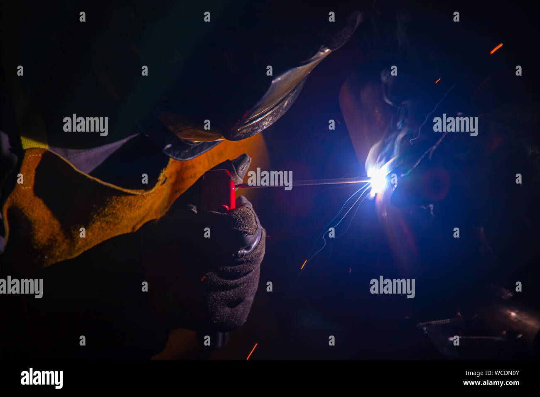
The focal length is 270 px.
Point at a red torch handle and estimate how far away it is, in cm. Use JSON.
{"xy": [218, 190], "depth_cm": 23.5}
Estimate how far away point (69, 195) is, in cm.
21.0
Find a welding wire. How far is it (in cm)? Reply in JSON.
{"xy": [312, 182], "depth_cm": 25.5}
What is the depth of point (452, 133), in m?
0.230
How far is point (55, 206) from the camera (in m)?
0.206
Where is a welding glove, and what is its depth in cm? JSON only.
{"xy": [212, 260], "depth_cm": 22.8}
